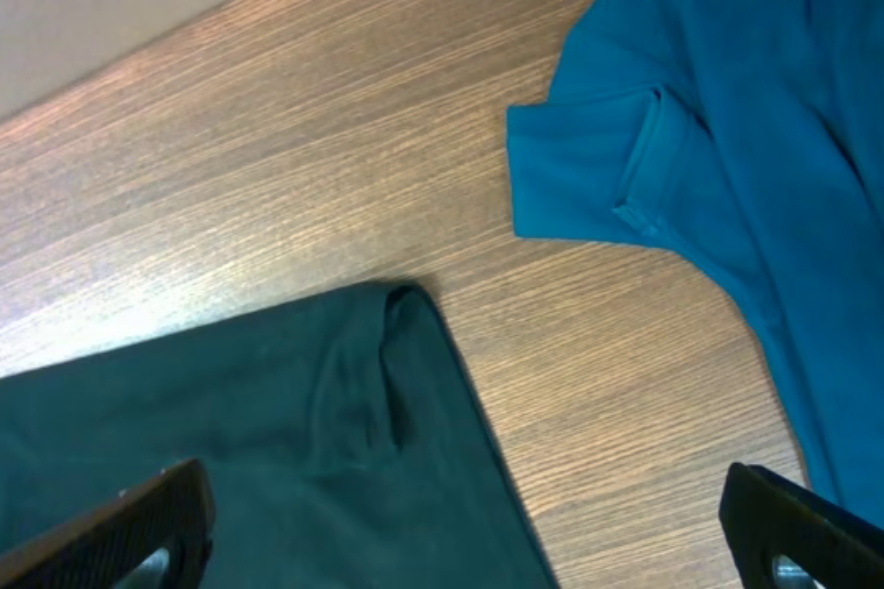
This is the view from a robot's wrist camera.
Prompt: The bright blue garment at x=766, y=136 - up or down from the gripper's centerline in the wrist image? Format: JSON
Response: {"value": "up"}

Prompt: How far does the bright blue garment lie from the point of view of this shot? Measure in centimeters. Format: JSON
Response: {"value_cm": 29.9}

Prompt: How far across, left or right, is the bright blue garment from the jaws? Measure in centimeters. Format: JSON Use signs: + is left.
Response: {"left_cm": -16.1}

